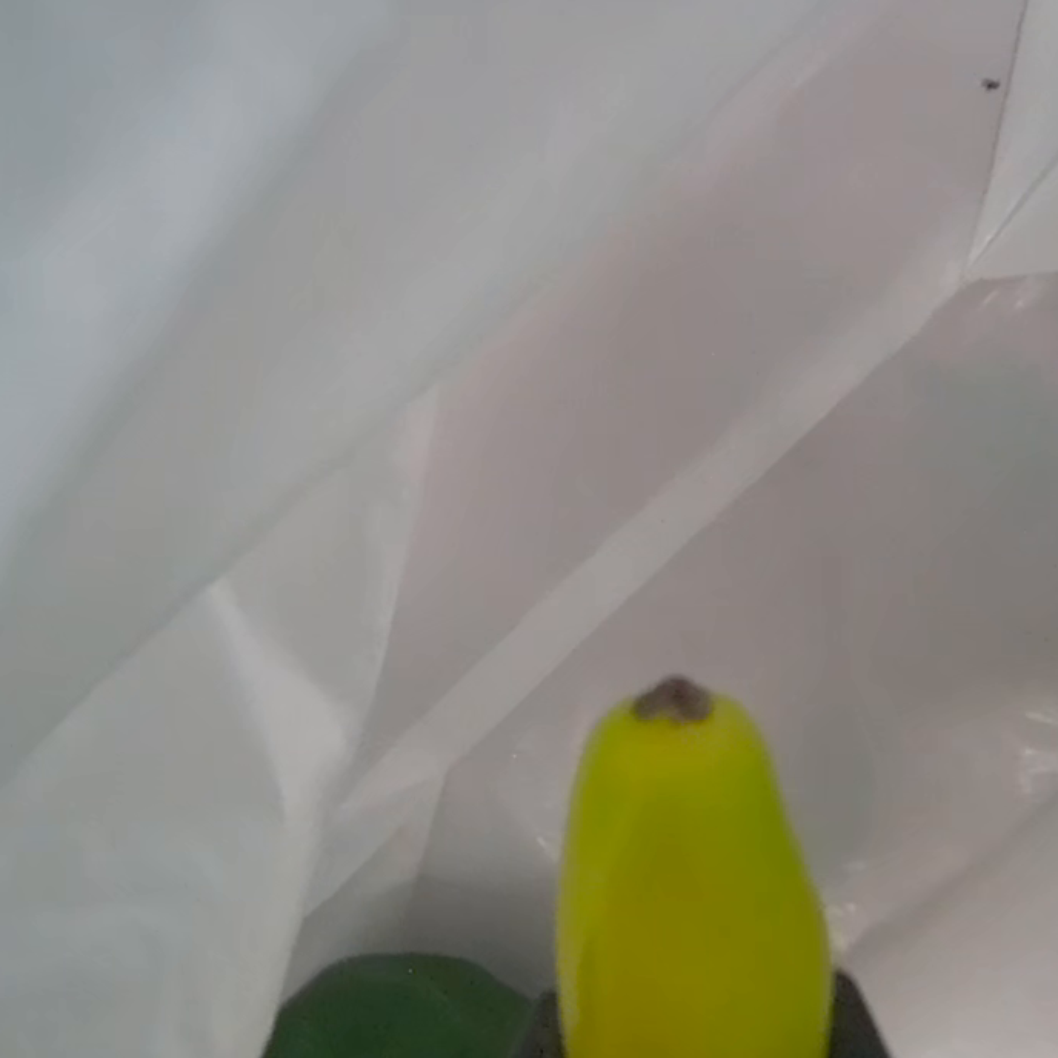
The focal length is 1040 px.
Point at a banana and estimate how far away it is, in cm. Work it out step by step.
Position in the image: (692, 938)
Endpoints: (558, 998), (831, 998)
Span in the image = 831 − 558 = 273 px
Physical span ≈ 2.1 cm
Depth = focal length × physical span ÷ span in the image = 1040 × 2.1 ÷ 273 = 8.0 cm
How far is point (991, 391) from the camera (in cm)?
21.8
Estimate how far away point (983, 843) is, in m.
0.21
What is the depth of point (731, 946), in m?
0.08
